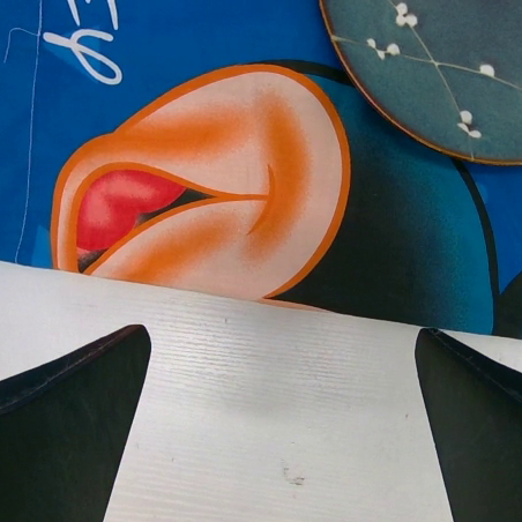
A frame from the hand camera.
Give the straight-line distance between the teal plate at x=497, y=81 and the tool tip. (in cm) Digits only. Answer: 20.9
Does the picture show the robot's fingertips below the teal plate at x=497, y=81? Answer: yes
